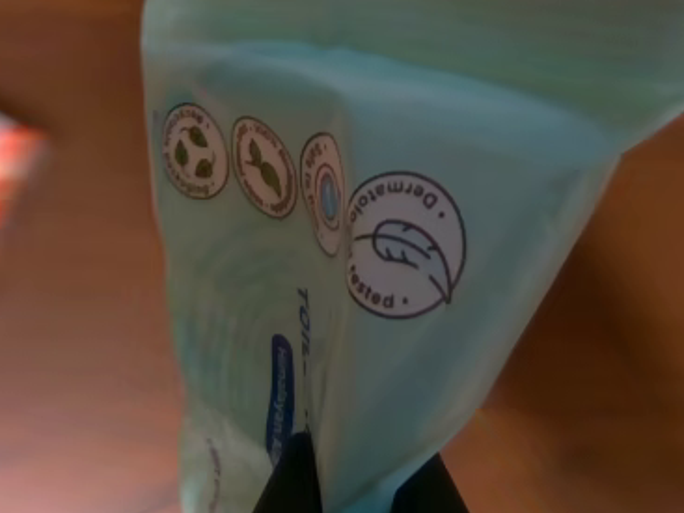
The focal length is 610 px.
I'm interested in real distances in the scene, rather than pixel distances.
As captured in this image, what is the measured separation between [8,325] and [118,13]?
5.46 inches

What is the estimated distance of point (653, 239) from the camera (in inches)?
12.98

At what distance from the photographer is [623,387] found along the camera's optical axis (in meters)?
0.311

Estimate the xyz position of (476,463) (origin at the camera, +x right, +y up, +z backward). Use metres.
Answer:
(0.063, -0.097, -0.281)

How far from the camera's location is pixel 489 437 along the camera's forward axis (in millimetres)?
285

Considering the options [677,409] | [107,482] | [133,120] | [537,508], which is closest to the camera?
[107,482]

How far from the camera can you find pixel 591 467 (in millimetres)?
299

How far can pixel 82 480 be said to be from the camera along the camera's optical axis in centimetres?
23.4

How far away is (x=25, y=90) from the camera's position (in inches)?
9.76

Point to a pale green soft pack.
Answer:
(394,174)

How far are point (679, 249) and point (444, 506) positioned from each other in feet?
1.052

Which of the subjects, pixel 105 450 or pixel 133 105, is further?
pixel 133 105

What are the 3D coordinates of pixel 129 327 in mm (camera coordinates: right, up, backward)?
(-86, -29, -246)

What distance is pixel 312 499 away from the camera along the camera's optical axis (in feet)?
0.229

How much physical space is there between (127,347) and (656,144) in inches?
11.80

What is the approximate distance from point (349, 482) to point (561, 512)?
0.259m

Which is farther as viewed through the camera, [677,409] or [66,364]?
[677,409]

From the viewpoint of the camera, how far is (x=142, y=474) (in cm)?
24.0
